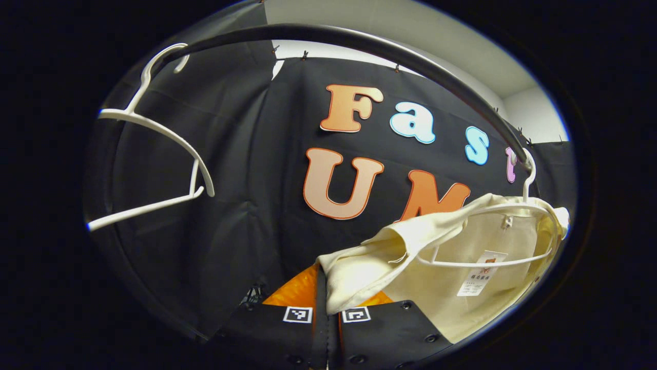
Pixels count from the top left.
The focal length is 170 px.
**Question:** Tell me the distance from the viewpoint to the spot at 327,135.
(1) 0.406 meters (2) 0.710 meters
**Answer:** (2)

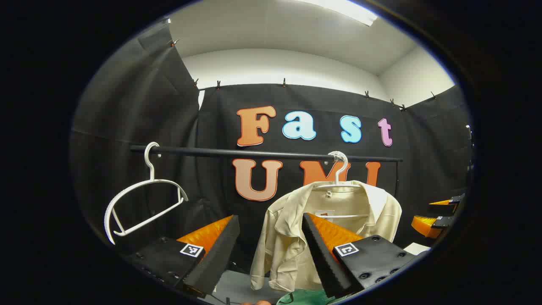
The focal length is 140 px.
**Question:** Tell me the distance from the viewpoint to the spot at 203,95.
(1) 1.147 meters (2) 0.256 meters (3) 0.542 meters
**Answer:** (1)

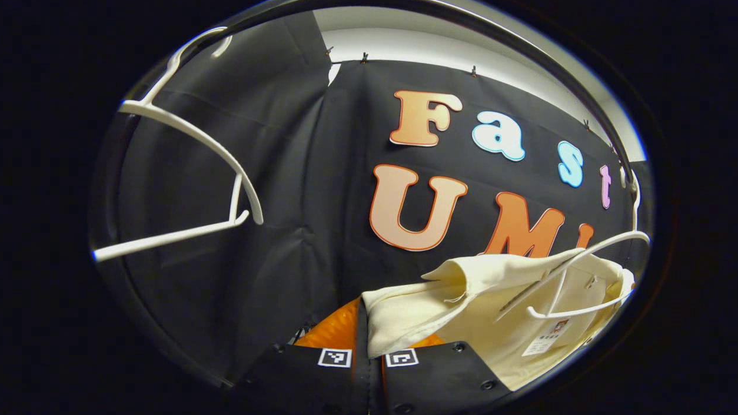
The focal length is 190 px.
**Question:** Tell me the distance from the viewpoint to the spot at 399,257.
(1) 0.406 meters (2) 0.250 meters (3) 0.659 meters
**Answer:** (3)

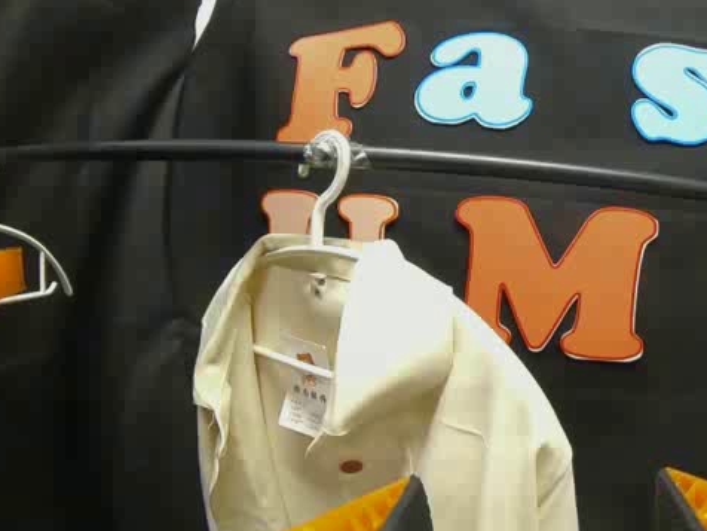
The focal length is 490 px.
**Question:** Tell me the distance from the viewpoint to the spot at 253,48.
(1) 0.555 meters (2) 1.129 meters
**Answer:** (2)

